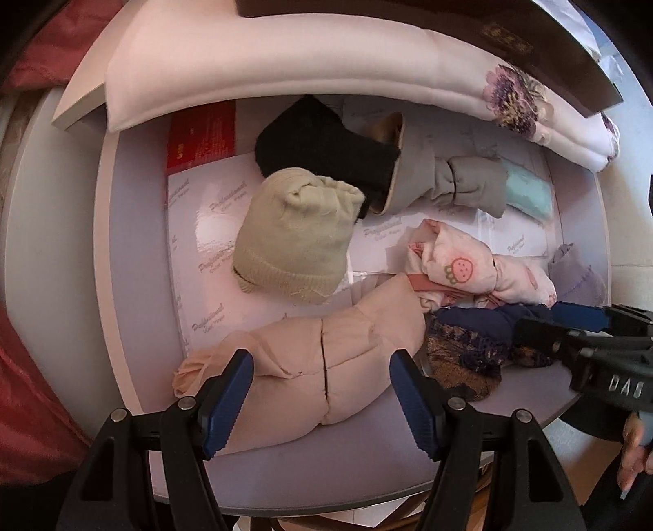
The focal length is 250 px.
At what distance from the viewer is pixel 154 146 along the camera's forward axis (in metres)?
0.163

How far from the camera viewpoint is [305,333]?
0.162m

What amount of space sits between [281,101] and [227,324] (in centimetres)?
21.7

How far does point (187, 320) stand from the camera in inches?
7.83

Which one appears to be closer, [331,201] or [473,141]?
[331,201]

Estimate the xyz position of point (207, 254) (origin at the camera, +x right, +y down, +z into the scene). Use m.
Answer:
(-0.100, -0.024, 0.198)

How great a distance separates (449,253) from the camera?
6.56 inches

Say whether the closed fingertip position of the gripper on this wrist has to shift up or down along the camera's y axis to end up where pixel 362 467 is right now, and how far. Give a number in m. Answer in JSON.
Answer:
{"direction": "down", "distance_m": 0.067}

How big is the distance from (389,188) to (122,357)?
0.219 meters

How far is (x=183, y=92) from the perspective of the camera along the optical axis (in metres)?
0.083

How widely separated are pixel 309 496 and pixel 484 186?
25.6 centimetres

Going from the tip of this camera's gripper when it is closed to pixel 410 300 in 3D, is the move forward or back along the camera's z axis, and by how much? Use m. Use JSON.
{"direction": "forward", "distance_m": 0.051}

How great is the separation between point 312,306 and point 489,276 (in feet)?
0.501

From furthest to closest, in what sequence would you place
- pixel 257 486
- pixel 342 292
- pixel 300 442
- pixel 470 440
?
pixel 342 292 > pixel 300 442 > pixel 257 486 > pixel 470 440

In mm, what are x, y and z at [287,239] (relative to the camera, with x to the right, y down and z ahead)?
(-20, -24, 138)

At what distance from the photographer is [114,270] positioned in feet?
0.396

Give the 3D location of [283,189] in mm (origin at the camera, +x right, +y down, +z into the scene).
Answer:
(-21, -49, 126)

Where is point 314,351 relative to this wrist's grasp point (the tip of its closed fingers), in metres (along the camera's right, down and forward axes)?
(-0.005, 0.009, 0.023)

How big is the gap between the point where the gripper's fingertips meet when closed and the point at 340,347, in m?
0.028

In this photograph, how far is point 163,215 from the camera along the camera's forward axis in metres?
0.190

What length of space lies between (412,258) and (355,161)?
8.3cm

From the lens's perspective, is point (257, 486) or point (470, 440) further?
point (257, 486)

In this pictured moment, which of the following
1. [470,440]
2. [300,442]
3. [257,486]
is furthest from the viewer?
[300,442]

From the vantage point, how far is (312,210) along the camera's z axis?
0.128 meters

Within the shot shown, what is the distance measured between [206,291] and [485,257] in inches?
9.29

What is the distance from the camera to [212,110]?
0.191 meters

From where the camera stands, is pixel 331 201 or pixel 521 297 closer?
pixel 331 201
